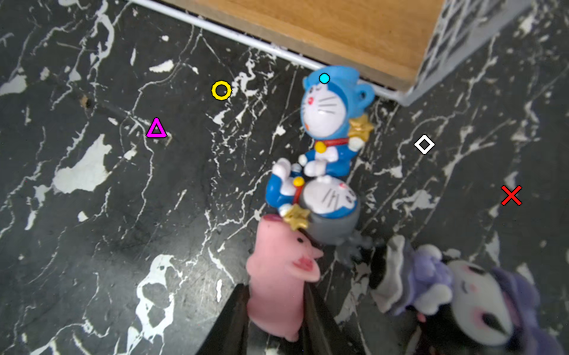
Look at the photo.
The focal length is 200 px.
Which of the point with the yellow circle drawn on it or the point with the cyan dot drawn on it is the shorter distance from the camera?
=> The point with the cyan dot drawn on it.
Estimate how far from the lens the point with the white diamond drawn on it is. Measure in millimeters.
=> 109 mm.
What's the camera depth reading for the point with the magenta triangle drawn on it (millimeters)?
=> 119 mm.
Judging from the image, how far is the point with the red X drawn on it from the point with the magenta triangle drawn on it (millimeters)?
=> 199 mm.
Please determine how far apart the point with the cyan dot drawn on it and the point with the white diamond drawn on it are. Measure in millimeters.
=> 68 mm.
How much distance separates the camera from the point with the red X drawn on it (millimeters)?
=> 105 mm.
